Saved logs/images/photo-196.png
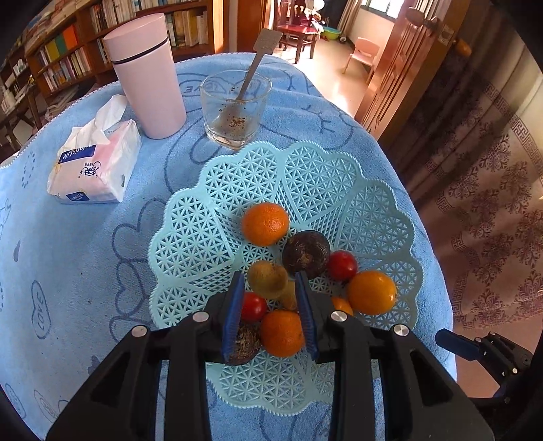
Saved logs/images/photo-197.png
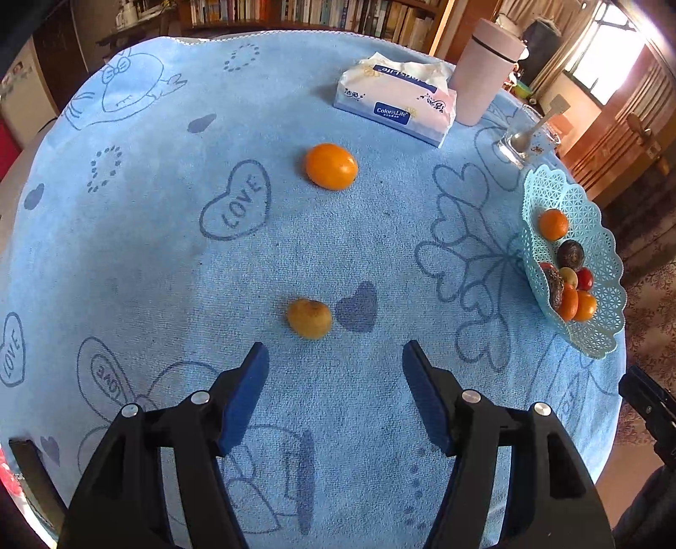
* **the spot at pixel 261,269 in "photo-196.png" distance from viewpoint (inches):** 6
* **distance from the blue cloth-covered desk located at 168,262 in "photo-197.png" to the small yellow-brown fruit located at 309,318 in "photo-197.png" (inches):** 5
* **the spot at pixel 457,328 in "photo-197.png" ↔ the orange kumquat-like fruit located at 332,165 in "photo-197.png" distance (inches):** 6
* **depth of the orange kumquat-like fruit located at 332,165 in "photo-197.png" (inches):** 7
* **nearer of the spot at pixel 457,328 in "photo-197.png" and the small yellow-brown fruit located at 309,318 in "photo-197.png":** small yellow-brown fruit located at 309,318 in "photo-197.png"
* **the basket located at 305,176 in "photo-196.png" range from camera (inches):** 7
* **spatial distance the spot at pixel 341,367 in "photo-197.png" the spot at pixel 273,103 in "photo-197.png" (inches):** 11
